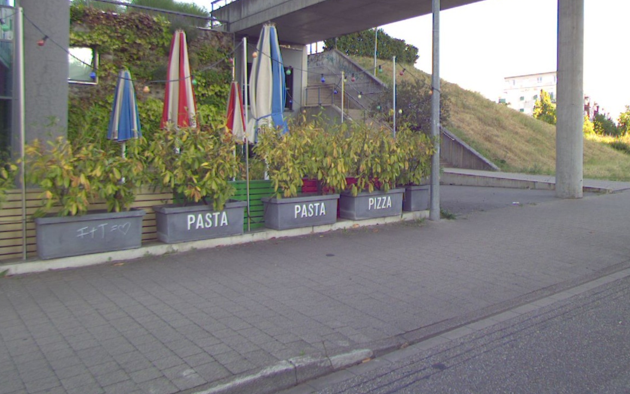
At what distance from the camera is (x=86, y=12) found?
18721 millimetres

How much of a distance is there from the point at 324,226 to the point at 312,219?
0.28 metres

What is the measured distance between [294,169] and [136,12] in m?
14.7

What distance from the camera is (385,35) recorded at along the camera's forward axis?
28.9 meters

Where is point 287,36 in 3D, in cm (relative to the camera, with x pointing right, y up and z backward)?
(-114, 647, -2245)

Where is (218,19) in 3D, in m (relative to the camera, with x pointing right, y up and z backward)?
(-3.89, 6.90, -21.92)

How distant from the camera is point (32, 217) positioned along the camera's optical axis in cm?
619

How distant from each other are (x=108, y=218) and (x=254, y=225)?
208cm

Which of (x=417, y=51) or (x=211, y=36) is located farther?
(x=417, y=51)

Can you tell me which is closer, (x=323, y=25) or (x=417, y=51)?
(x=323, y=25)

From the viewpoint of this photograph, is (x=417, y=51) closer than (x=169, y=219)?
No

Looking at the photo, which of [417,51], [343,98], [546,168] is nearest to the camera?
[546,168]

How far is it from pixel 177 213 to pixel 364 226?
2.79 m

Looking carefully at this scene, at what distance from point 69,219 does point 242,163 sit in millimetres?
2043

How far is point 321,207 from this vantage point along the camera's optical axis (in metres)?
7.76

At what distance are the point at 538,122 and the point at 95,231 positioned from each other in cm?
2768

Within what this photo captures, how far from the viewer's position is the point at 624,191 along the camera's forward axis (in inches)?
486

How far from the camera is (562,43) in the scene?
11.6 m

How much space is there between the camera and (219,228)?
695 centimetres

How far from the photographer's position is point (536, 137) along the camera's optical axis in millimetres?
25253

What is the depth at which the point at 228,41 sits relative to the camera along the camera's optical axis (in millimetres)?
21634

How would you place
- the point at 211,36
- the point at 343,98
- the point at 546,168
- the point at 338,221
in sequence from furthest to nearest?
the point at 343,98 > the point at 211,36 > the point at 546,168 > the point at 338,221

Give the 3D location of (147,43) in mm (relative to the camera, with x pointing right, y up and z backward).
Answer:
(-5940, 5304, -19861)
